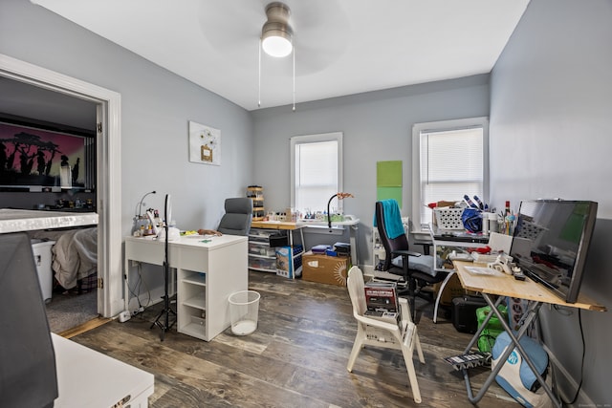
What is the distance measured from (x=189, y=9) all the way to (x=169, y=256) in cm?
205

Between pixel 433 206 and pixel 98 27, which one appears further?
pixel 433 206

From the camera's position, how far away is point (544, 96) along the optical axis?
5.72 ft

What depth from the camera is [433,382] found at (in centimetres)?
165

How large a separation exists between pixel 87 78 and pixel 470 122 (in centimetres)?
410

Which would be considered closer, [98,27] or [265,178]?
[98,27]

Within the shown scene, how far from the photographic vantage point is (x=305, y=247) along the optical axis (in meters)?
4.18

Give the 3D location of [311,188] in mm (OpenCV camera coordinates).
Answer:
(86, -251, 4180)

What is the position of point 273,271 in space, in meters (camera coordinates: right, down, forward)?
(-0.50, 1.02, 3.83)

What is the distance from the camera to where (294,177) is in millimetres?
4234

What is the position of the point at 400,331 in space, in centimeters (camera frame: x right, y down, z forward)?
(62, 84, 168)

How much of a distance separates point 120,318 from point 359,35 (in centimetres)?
345

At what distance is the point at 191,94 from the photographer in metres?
3.30

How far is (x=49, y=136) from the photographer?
3.88m

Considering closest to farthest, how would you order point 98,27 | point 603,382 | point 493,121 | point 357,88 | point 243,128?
point 603,382 < point 98,27 < point 493,121 < point 357,88 < point 243,128

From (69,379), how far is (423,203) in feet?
11.9

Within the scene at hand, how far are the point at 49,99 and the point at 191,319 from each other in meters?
3.30

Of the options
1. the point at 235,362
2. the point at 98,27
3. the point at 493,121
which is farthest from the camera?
the point at 493,121

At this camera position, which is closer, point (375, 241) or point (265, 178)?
point (375, 241)

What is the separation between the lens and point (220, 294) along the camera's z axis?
2.19 m

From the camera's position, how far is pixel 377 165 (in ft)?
12.1

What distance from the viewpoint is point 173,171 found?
10.1ft

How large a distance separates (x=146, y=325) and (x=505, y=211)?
3.48 m
